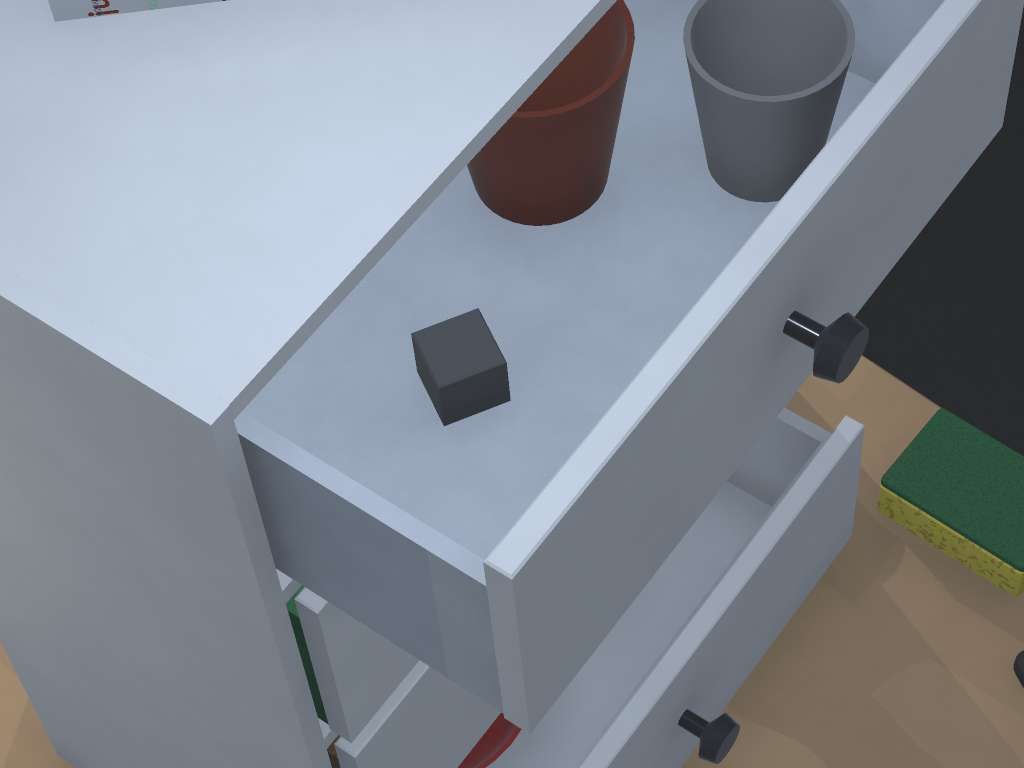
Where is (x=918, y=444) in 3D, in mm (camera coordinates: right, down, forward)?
(237, 35, 1402)

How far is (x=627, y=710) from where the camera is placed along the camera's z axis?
1.213m

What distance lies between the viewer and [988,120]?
1.023 meters

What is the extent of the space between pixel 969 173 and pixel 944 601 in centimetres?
135.0

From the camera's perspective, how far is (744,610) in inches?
50.18

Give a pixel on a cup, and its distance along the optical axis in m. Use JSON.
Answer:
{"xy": [766, 63], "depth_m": 1.030}

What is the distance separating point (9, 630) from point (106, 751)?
102 millimetres

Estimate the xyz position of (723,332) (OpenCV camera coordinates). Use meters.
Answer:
(0.076, -0.018, 0.861)

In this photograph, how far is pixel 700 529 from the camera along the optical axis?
1.406 meters

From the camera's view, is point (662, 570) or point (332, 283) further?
point (662, 570)

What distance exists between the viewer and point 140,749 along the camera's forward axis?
4.035 ft

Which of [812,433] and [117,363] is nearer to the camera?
[117,363]

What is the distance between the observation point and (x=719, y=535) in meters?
1.403

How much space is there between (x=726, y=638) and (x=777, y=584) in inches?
2.12

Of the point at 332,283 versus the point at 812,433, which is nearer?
the point at 332,283

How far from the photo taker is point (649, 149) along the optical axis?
105.0 cm

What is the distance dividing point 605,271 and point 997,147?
1.752 metres

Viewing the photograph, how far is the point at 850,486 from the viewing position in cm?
133.9
